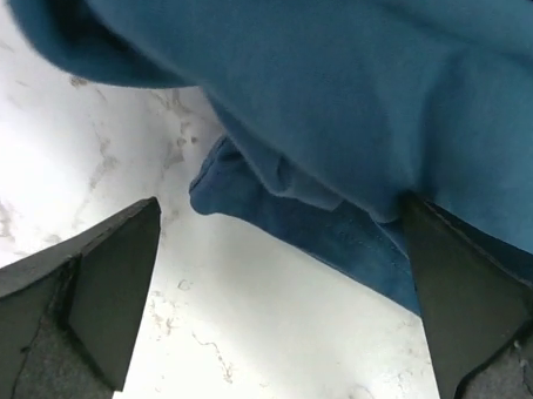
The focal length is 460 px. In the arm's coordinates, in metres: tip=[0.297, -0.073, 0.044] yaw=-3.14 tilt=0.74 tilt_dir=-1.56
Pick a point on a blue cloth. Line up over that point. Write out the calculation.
Blue cloth: at (391, 29)
Spot straight below the gripper: (280, 198)
Error right in the picture ≈ 0.034 m
Error up in the picture ≈ 0.055 m
Picture right, in the arm's axes = (cos(yaw), sin(yaw)) = (cos(-3.14), sin(-3.14)) = (-1.000, -0.002)
Picture up, in the arm's axes = (-sin(yaw), cos(yaw)) = (0.002, -1.000)
Move = error right × picture right + error up × picture up = 0.034 × (-1.000, -0.002) + 0.055 × (0.002, -1.000) = (-0.034, -0.055) m
Target = tip + move = (0.297, -0.073) + (-0.034, -0.055) = (0.263, -0.128) m
Length of the move = √((-0.034)² + (-0.055)²) = 0.065 m
Lined up already (within 0.02 m)? 0.065 ≥ 0.02, so no
